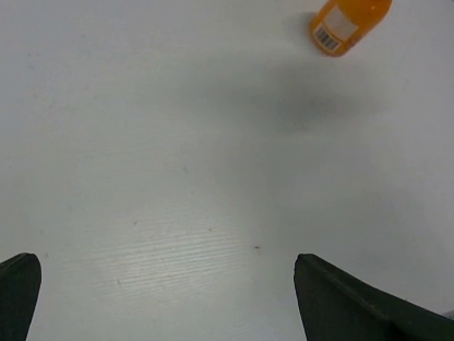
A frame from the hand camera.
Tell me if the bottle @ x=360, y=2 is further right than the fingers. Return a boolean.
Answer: true
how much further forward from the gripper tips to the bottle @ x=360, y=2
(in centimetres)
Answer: 39.0
